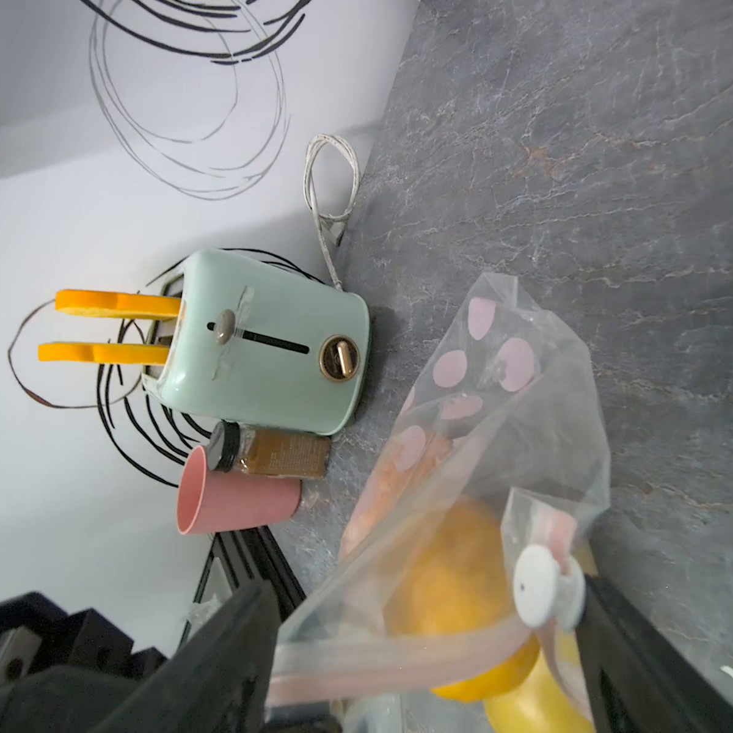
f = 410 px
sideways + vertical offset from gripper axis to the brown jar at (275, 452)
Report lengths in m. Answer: 0.143 to the left and 0.153 down
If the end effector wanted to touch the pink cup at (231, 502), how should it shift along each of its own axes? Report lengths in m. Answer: 0.185 to the left, 0.193 down and 0.227 forward
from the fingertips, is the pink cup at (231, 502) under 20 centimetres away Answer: No
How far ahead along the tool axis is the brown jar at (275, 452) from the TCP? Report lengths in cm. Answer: 24.6
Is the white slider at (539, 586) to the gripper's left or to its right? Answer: right
